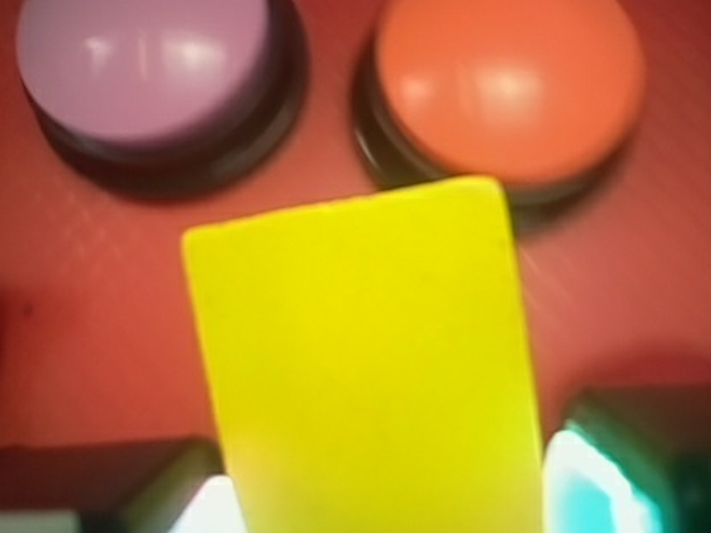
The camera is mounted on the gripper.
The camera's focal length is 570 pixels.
The camera sees point (147, 281) at a depth of 17.5 cm.
Measured from the camera, point (9, 98) sits behind point (407, 149) by 3.9 cm.
From where the picture was taken, point (250, 192) is about 17.7 cm away.
